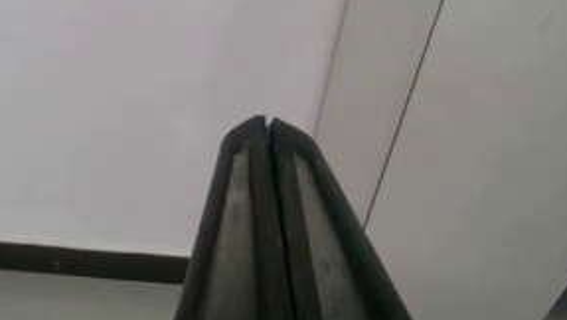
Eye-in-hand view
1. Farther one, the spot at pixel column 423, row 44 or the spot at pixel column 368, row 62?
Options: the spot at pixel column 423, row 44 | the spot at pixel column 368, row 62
the spot at pixel column 368, row 62
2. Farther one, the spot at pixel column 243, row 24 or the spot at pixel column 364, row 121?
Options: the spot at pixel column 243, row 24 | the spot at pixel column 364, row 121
the spot at pixel column 243, row 24
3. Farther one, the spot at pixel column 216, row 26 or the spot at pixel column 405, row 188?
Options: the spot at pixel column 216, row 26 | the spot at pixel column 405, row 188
the spot at pixel column 216, row 26
